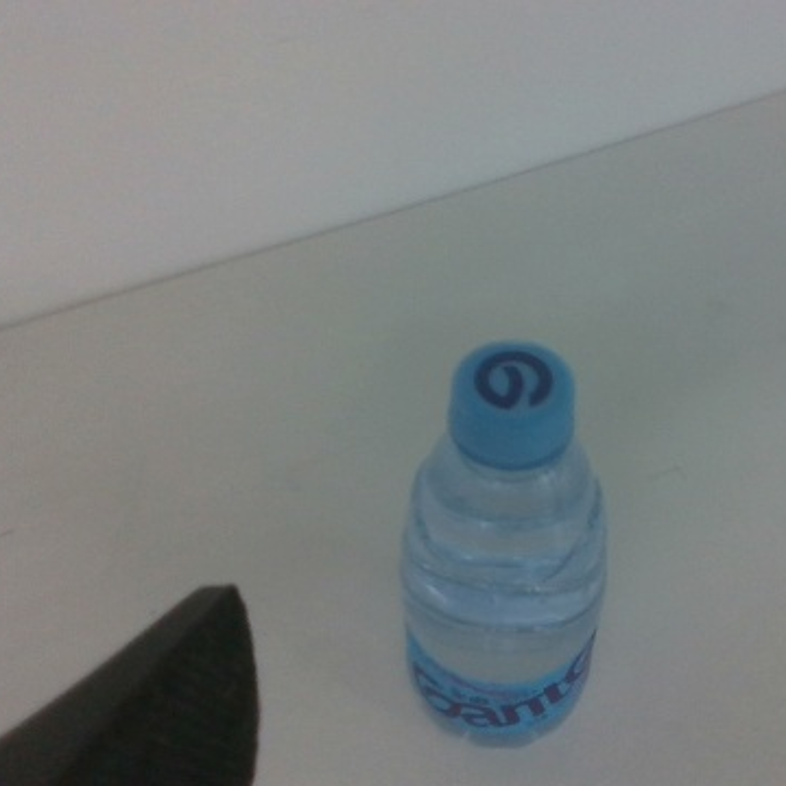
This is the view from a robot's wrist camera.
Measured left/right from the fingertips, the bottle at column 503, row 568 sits 0.5 inches to the left.
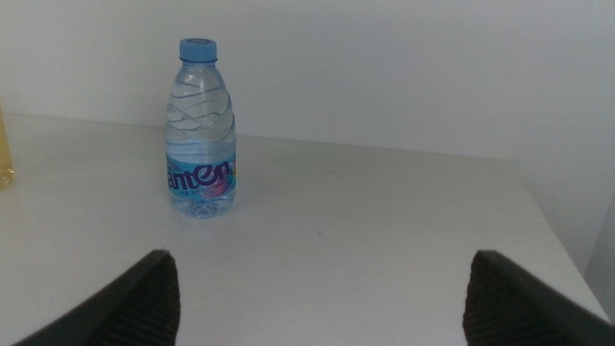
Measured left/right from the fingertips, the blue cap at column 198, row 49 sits 3.9 inches to the left.
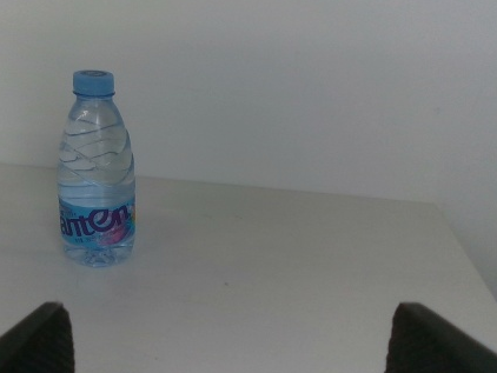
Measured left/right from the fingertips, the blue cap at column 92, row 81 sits 3.9 inches to the left.
